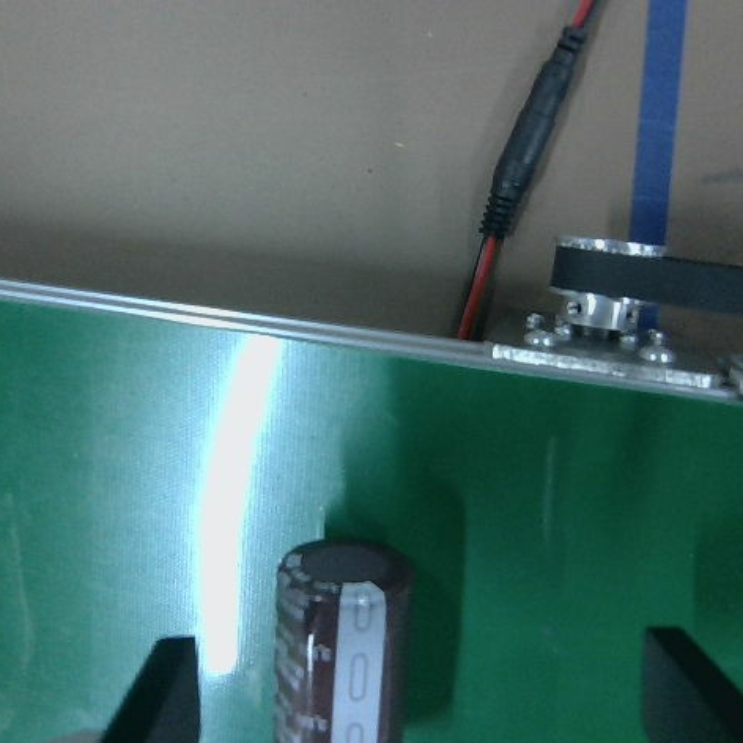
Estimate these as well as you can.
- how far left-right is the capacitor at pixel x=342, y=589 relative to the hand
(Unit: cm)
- Roughly 1.6 centimeters to the left for the capacitor at pixel x=342, y=589.
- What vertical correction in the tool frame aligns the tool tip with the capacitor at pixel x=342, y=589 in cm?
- 1.6 centimeters up in the wrist view.
